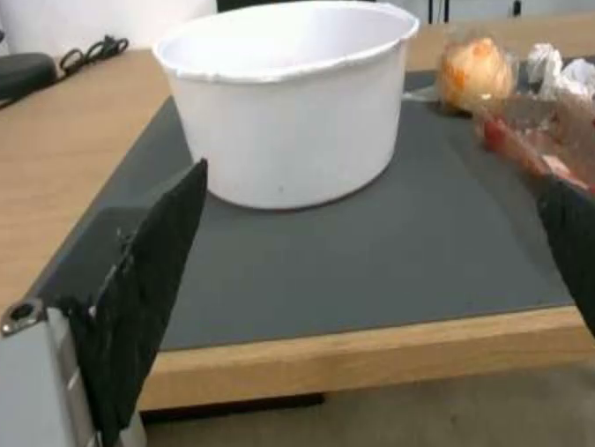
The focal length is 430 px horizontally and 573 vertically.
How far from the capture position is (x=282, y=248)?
326 millimetres

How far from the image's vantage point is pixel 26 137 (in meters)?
0.551

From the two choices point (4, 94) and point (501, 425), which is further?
point (501, 425)

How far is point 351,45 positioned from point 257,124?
0.602ft

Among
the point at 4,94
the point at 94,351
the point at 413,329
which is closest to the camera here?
the point at 94,351

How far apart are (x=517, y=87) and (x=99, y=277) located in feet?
1.722

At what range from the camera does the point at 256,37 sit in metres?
0.480

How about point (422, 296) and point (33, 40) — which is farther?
point (33, 40)

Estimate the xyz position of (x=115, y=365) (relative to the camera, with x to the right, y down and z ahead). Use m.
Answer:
(-0.035, 0.020, 0.088)

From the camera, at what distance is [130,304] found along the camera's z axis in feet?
0.302

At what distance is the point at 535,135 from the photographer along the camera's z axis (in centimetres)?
38.4

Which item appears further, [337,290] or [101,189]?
[101,189]

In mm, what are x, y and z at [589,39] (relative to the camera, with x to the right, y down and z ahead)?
(475, -224, 639)

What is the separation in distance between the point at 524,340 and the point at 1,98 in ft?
2.407

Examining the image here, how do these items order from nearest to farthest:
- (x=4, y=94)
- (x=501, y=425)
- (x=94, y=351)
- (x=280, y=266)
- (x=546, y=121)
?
1. (x=94, y=351)
2. (x=280, y=266)
3. (x=546, y=121)
4. (x=4, y=94)
5. (x=501, y=425)

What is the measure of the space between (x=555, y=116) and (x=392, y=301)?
0.792 ft

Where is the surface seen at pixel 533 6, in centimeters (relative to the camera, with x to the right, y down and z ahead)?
(162.5, -111.6, 272.9)

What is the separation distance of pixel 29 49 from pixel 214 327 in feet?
2.666

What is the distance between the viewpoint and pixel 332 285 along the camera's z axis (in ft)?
0.953

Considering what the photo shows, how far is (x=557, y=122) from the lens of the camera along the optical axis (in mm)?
377

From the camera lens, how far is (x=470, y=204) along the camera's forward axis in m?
0.335

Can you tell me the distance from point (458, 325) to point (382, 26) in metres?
0.250

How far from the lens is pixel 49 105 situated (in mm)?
634
